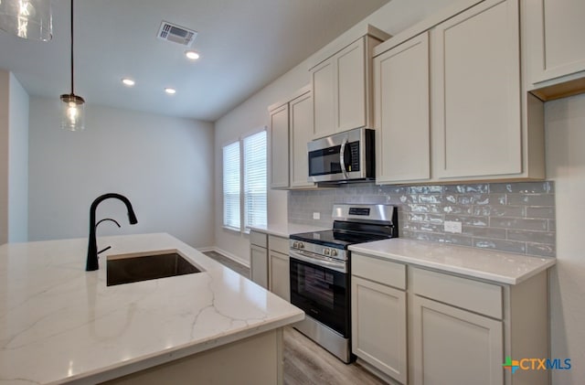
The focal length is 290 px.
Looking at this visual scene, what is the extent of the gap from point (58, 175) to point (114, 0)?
12.3 ft

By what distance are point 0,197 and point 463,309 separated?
5233 millimetres

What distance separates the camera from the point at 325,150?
2682 millimetres

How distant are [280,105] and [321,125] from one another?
0.94 meters

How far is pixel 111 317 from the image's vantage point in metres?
0.91

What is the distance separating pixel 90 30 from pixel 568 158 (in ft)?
13.4

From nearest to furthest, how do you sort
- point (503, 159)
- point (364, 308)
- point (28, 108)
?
point (503, 159)
point (364, 308)
point (28, 108)

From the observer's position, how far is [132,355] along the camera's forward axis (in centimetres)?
70

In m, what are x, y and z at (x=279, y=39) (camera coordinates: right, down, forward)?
(-0.14, -1.66, 3.10)

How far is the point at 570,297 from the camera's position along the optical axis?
1.60 meters

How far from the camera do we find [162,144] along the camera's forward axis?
19.2ft

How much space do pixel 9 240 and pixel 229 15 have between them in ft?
13.4

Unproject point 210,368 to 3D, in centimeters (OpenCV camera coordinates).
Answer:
(-24, 51, 83)

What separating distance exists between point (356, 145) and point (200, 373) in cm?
195

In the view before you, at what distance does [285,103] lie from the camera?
3387 mm

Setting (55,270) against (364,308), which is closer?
(55,270)

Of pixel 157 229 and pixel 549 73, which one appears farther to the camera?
pixel 157 229

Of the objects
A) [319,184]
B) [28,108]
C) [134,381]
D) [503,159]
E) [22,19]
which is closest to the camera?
[134,381]

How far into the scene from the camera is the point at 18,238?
13.8ft

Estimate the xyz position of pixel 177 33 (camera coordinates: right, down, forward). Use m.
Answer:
(-1.18, -1.64, 2.94)

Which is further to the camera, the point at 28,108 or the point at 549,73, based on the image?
the point at 28,108

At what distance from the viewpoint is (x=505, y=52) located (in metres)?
1.58

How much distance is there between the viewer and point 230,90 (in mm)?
4590
